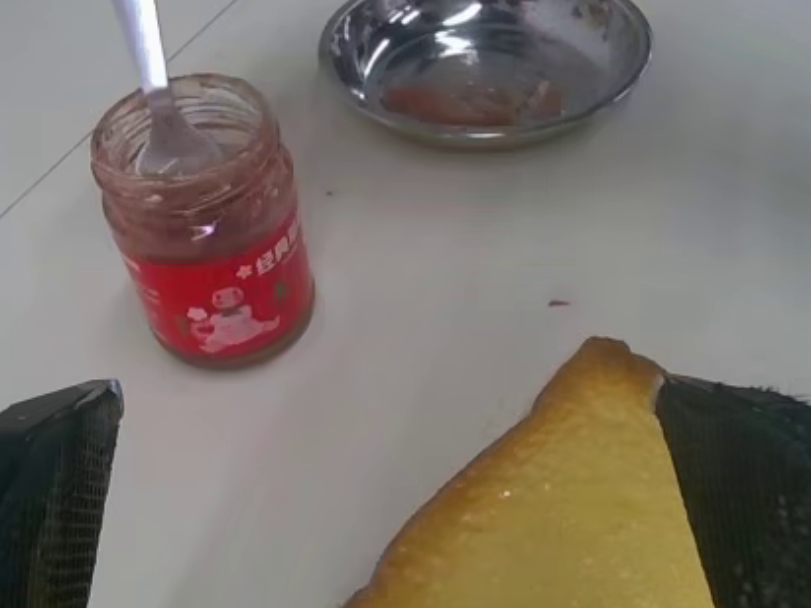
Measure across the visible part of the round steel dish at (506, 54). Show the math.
Real size ≈ 13.6 cm
Opposite edges: (319, 54), (648, 54)
Apparent size = 648 - 319 = 329 px
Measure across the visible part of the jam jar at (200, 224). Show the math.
Real size ≈ 5.4 cm
Opposite edges: (121, 251), (296, 192)
Apparent size = √((296 - 121)² + (251 - 192)²) = 185 px
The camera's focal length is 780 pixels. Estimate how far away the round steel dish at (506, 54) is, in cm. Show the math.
Distance = focal length · real size / apparent size = 780 · 13.6 / 329 = 32.2 cm
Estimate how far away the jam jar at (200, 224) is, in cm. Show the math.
Distance = focal length · real size / apparent size = 780 · 5.4 / 185 = 22.8 cm
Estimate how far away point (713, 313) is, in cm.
25.1
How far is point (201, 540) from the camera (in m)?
0.220
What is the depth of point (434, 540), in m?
0.190
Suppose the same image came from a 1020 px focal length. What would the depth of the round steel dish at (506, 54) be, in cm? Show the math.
Distance = focal length · real size / apparent size = 1020 · 13.6 / 329 = 42.2 cm
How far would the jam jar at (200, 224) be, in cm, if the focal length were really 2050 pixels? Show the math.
Distance = focal length · real size / apparent size = 2050 · 5.4 / 185 = 59.8 cm
